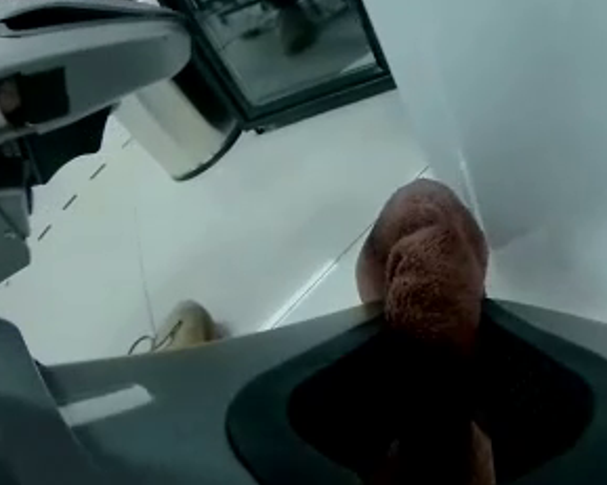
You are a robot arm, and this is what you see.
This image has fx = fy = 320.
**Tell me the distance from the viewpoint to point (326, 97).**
approximately 624 mm

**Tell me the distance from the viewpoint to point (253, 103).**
approximately 684 mm

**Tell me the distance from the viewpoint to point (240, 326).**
approximately 509 mm

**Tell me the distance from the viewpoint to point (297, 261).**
approximately 511 mm

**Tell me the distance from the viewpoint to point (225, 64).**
approximately 612 mm

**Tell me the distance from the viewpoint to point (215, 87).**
approximately 642 mm

